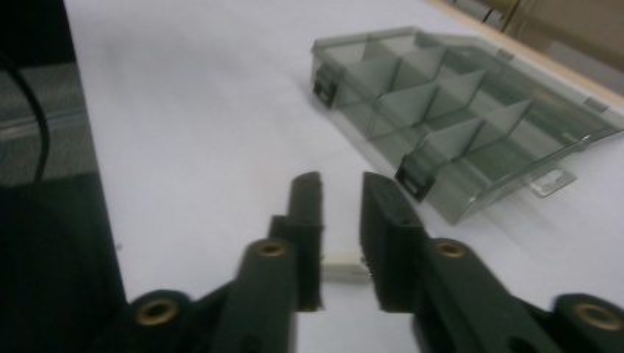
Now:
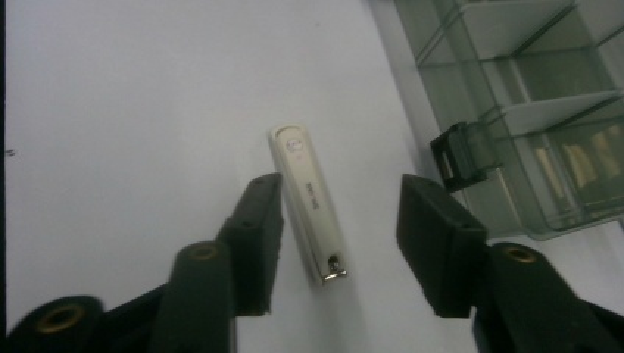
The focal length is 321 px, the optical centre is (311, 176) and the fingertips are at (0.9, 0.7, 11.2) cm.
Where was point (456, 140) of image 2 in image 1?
[408, 165]
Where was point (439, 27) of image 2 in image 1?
[371, 112]
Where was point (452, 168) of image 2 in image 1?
[414, 185]
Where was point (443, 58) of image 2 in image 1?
[383, 129]
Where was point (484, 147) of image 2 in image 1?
[424, 161]
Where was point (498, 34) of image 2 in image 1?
[407, 109]
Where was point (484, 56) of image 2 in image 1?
[408, 123]
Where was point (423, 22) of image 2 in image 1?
[360, 115]
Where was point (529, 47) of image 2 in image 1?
[428, 114]
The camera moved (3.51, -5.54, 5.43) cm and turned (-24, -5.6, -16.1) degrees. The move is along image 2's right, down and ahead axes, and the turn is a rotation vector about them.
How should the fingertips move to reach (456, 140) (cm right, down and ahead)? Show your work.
In image 1: (408, 165)
Lens distortion: small
Corrected for the turn = (408, 165) rotated by (24, 5.6, 16.1) degrees = (474, 56)
Shift in y = 56 - 140 = -84 px
Pixels from centre = 56 - 176 = -120 px
Depth = (focal length * move down - pixels from centre * move ahead) / shift = (321 * (-5.54) - (-120) * 5.43) / (-84) = (-1778.34 - (-651.6)) / (-84) = -1126.74 / (-84) = 13.4 cm
Right of the camera = (x - centre x) * depth / focal length = (456 - 311) * 13.4 / 321 = 6.1 cm
Down from the camera = (y - centre y) * depth / focal length = (140 - 176) * 13.4 / 321 = -1.5 cm
Offset = (right, down, depth) - fingertips = (6.1, -1.5, 13.4) - (0.9, 0.7, 11.2) = (5.2, -2.2, 2.2) cm
Is that point where the fingertips would close? no
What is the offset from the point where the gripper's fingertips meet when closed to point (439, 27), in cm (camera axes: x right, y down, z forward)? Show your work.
In image 1: (371, 112)
Lens distortion: small
Corrected for the turn = (371, 112) rotated by (24, 5.6, 16.1) degrees = (460, -23)
Shift in y = -23 - 27 = -50 px
Pixels from centre = -23 - 176 = -199 px
Depth = (focal length * move down - pixels from centre * move ahead) / shift = (321 * (-5.54) - (-199) * 5.43) / (-50) = (-1778.34 - (-1080.57)) / (-50) = -697.77 / (-50) = 14.0 cm
Right of the camera = (x - centre x) * depth / focal length = (439 - 311) * 14.0 / 321 = 5.6 cm
Down from the camera = (y - centre y) * depth / focal length = (27 - 176) * 14.0 / 321 = -6.5 cm
Offset = (right, down, depth) - fingertips = (5.6, -6.5, 14.0) - (0.9, 0.7, 11.2) = (4.7, -7.2, 2.8) cm
Is that point where the fingertips would close? no
